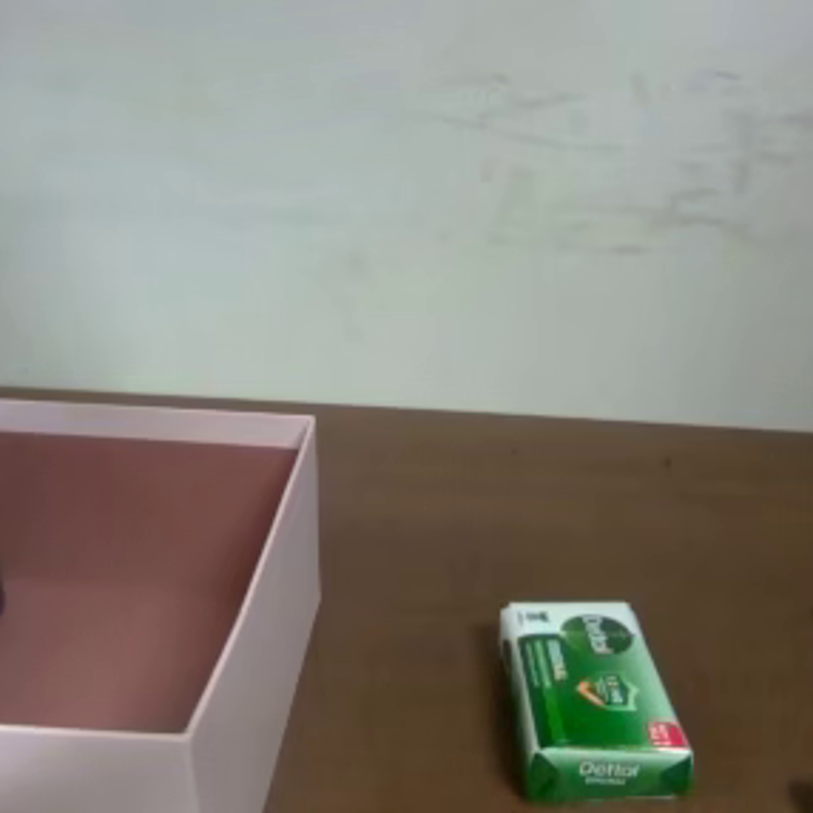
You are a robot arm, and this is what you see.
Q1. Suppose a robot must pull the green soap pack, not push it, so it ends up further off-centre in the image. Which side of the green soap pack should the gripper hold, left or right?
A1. right

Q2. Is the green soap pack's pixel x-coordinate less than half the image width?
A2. no

